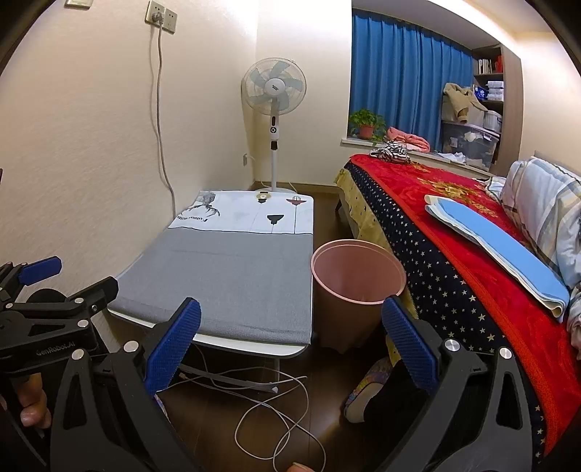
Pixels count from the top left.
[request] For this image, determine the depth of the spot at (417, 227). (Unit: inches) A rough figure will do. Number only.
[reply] 19
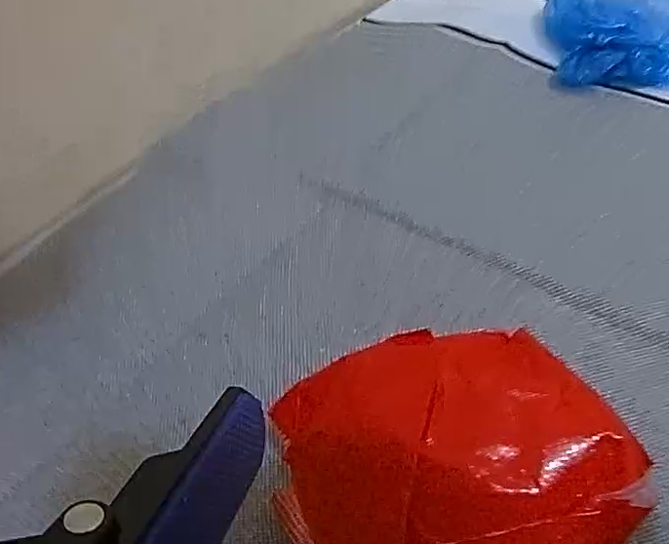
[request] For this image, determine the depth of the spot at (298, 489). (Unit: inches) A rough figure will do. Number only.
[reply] 5
